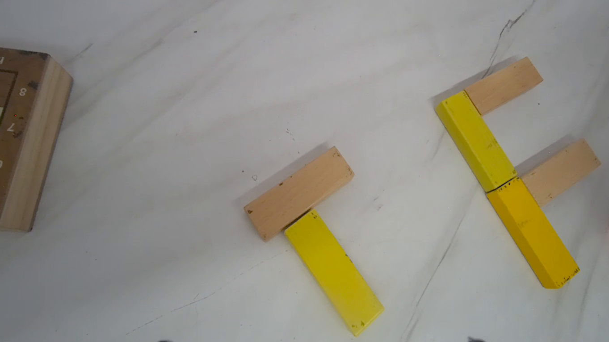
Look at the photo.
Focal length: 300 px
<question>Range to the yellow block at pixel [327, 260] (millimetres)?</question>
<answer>Around 227 mm</answer>
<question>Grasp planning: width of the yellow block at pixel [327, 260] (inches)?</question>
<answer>Around 1.1 in</answer>
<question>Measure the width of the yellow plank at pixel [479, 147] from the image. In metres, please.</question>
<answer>Around 0.033 m</answer>
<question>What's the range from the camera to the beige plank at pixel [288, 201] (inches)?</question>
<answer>Around 9.2 in</answer>
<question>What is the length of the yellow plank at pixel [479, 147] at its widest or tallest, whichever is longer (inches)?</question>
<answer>Around 3.4 in</answer>
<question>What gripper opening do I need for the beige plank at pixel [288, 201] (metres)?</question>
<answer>Around 0.029 m</answer>
